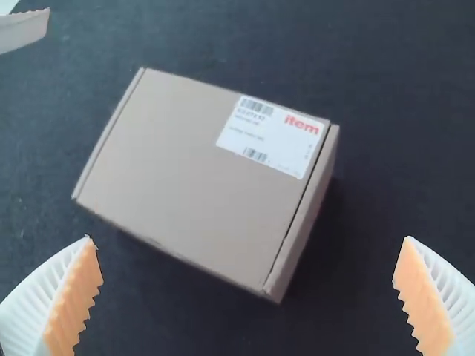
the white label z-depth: 28.9 cm
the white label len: 6.8 cm
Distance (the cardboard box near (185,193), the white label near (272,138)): 7.2 cm
